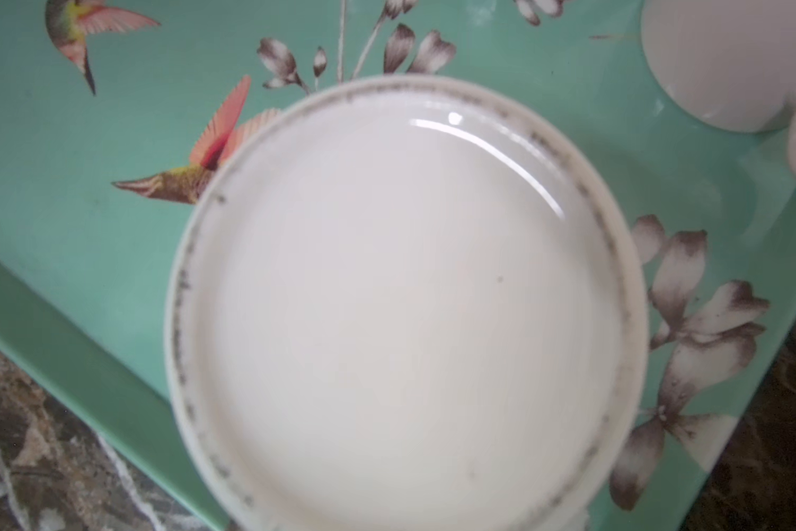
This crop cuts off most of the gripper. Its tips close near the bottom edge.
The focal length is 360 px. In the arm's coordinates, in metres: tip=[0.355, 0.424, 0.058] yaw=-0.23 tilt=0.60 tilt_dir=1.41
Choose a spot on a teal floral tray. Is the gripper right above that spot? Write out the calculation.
Teal floral tray: pixel (53, 244)
Where the gripper would land: (441, 470)
Error right in the image ≈ -0.157 m
Error up in the image ≈ 0.082 m
Image right, in the arm's axes = (cos(yaw), sin(yaw)) = (cos(-0.23), sin(-0.23)) = (0.974, -0.228)
Image up, in the arm's axes = (-sin(yaw), cos(yaw)) = (0.228, 0.974)
Move = error right × image right + error up × image up = -0.157 × (0.974, -0.228) + 0.082 × (0.228, 0.974) = (-0.134, 0.116) m
Target = tip + move = (0.355, 0.424) + (-0.134, 0.116) = (0.221, 0.540) m
Distance to move = √((-0.134)² + 0.116²) = 0.177 m
Lined up (within 0.02 m)? 0.177 ≥ 0.02, so no
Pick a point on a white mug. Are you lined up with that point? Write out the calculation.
White mug: pixel (753, 60)
Where the gripper would land: (441, 470)
Error right in the image ≈ 0.103 m
Error up in the image ≈ 0.129 m
Image right, in the arm's axes = (cos(yaw), sin(yaw)) = (cos(-0.23), sin(-0.23)) = (0.974, -0.228)
Image up, in the arm's axes = (-sin(yaw), cos(yaw)) = (0.228, 0.974)
Move = error right × image right + error up × image up = 0.103 × (0.974, -0.228) + 0.129 × (0.228, 0.974) = (0.130, 0.102) m
Target = tip + move = (0.355, 0.424) + (0.130, 0.102) = (0.485, 0.526) m
Distance to move = √(0.130² + 0.102²) = 0.165 m
Lined up (within 0.02 m)? 0.165 ≥ 0.02, so no
